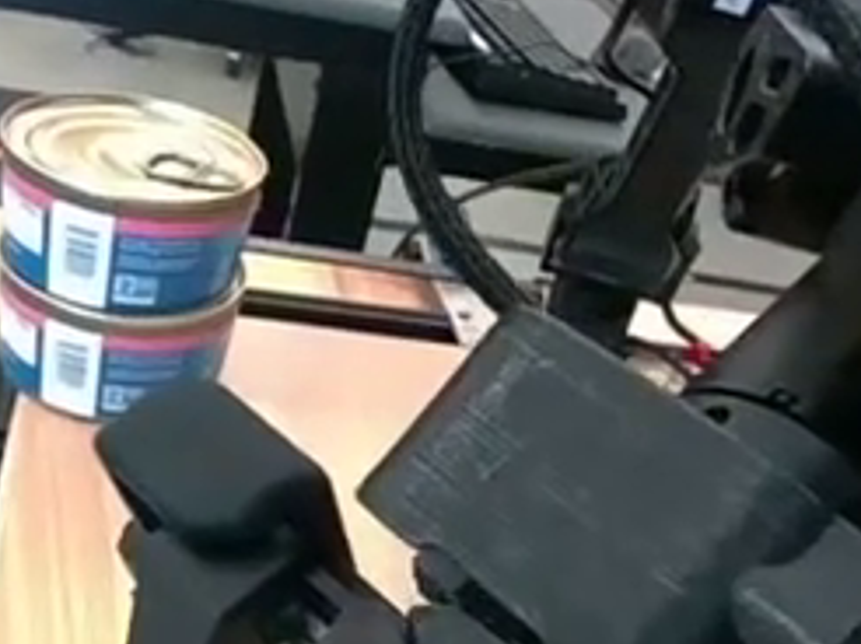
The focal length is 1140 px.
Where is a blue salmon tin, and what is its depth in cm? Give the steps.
Pixel: (131, 173)
Opposite edges: (1, 204), (257, 204)
Apparent size = 257 - 1 = 256 px
Physical size ≈ 7.9 cm
Depth = focal length · physical size / apparent size = 1140 · 7.9 / 256 = 35.2 cm
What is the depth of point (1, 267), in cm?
36.9
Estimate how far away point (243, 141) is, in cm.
38.1
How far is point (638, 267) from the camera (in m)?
0.644
